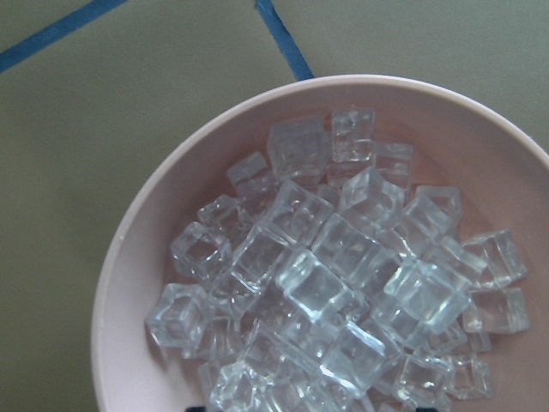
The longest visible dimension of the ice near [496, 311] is thirty millimetres.
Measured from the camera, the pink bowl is one hundred seventy-four millimetres away.
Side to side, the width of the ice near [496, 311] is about twenty millimetres.
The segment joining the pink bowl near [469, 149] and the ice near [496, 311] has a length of eighty-two millimetres.
